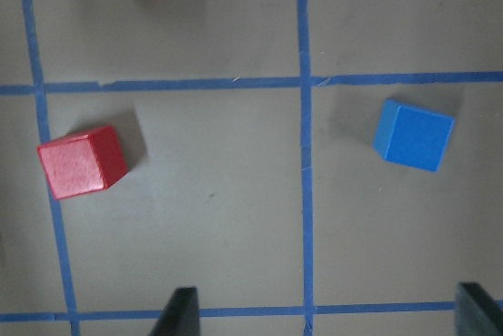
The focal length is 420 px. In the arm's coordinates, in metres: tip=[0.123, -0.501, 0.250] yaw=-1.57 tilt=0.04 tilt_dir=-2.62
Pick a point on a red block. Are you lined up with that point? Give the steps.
Red block: pixel (84, 162)
Where the gripper would land: (301, 165)
Offset right in the picture ≈ -0.183 m
Offset up in the picture ≈ 0.016 m
Picture right, in the arm's axes = (cos(yaw), sin(yaw)) = (cos(-1.57), sin(-1.57)) = (0.001, -1.000)
Picture up, in the arm's axes = (-sin(yaw), cos(yaw)) = (1.000, 0.001)
Move = offset right * picture right + offset up * picture up = -0.183 * (0.001, -1.000) + 0.016 * (1.000, 0.001) = (0.016, 0.183) m
Goal = tip + move = (0.123, -0.501) + (0.016, 0.183) = (0.139, -0.318) m
Distance to move = sqrt(0.016^2 + 0.183^2) = 0.184 m
Lined up (within 0.02 m)? 0.184 >= 0.02, so no
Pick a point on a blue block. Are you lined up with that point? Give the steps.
Blue block: pixel (413, 133)
Where the gripper would land: (301, 165)
Offset right in the picture ≈ 0.093 m
Offset up in the picture ≈ 0.035 m
Picture right, in the arm's axes = (cos(yaw), sin(yaw)) = (cos(-1.57), sin(-1.57)) = (0.001, -1.000)
Picture up, in the arm's axes = (-sin(yaw), cos(yaw)) = (1.000, 0.001)
Move = offset right * picture right + offset up * picture up = 0.093 * (0.001, -1.000) + 0.035 * (1.000, 0.001) = (0.035, -0.093) m
Goal = tip + move = (0.123, -0.501) + (0.035, -0.093) = (0.158, -0.594) m
Distance to move = sqrt(0.035^2 + (-0.093)^2) = 0.099 m
Lined up (within 0.02 m)? 0.099 >= 0.02, so no
